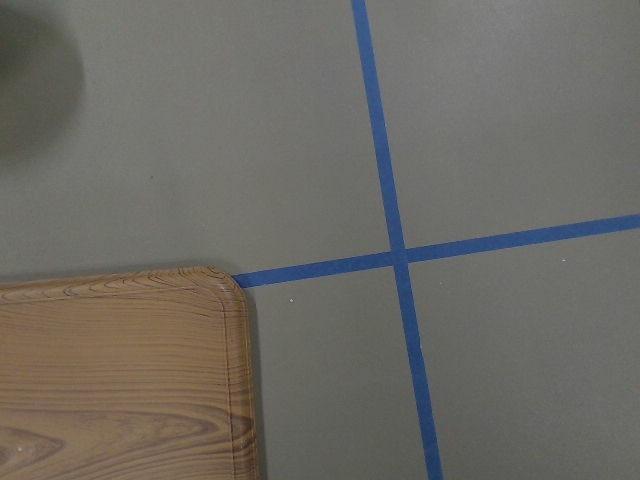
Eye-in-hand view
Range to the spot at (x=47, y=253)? around 32 cm
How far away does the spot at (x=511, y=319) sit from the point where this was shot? around 32 cm
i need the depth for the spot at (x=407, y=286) around 32 cm
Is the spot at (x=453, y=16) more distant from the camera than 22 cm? yep
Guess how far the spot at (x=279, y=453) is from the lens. around 31 cm
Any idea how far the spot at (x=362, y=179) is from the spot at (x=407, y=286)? around 8 cm
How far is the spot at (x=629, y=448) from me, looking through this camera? around 32 cm
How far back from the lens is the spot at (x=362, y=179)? around 33 cm
